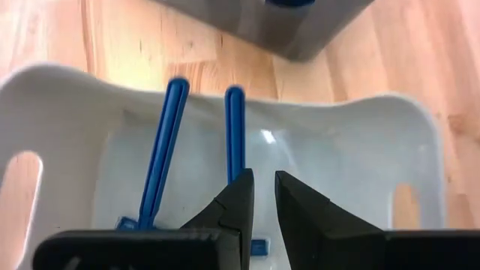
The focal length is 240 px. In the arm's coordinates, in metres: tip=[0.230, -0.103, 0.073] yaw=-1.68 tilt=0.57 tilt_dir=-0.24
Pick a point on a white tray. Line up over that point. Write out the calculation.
White tray: at (102, 139)
Spot straight below the gripper: (249, 184)
Offset right in the image ≈ -0.105 m
Offset up in the image ≈ 0.032 m
Image right, in the arm's axes = (cos(yaw), sin(yaw)) = (cos(-1.68), sin(-1.68)) = (-0.109, -0.994)
Image up, in the arm's axes = (-sin(yaw), cos(yaw)) = (0.994, -0.109)
Move = offset right · image right + offset up · image up = -0.105 · (-0.109, -0.994) + 0.032 · (0.994, -0.109) = (0.043, 0.101) m
New position = tip + move = (0.230, -0.103) + (0.043, 0.101) = (0.273, -0.002) m
Distance to move = √(0.043² + 0.101²) = 0.110 m
Already lined up (within 0.02 m)? 0.110 ≥ 0.02, so no
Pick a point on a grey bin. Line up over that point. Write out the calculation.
Grey bin: at (292, 26)
Spot straight below the gripper: (249, 184)
Offset right in the image ≈ 0.023 m
Offset up in the image ≈ 0.093 m
Image right, in the arm's axes = (cos(yaw), sin(yaw)) = (cos(-1.68), sin(-1.68)) = (-0.109, -0.994)
Image up, in the arm's axes = (-sin(yaw), cos(yaw)) = (0.994, -0.109)
Move = offset right · image right + offset up · image up = 0.023 · (-0.109, -0.994) + 0.093 · (0.994, -0.109) = (0.090, -0.033) m
New position = tip + move = (0.230, -0.103) + (0.090, -0.033) = (0.320, -0.136) m
Distance to move = √(0.090² + (-0.033)²) = 0.096 m
Already lined up (within 0.02 m)? 0.096 ≥ 0.02, so no
